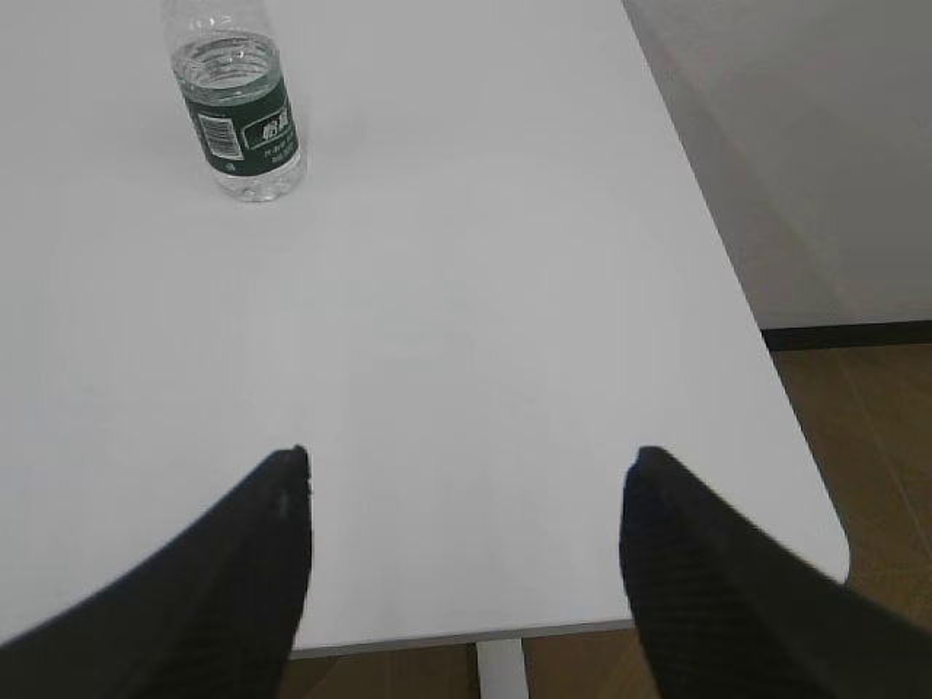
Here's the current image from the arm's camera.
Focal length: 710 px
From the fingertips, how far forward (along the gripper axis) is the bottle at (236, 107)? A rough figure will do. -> 32 centimetres
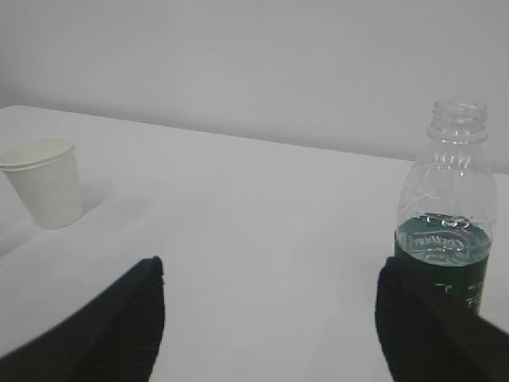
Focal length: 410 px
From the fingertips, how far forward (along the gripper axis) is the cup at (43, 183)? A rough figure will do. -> 29 centimetres
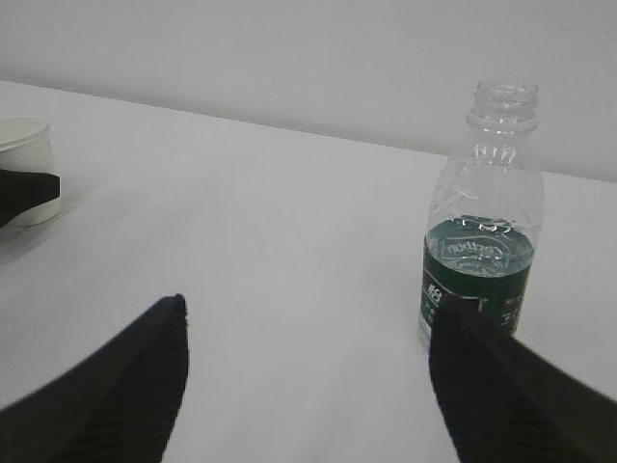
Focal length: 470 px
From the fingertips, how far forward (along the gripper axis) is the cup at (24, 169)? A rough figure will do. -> 29 centimetres
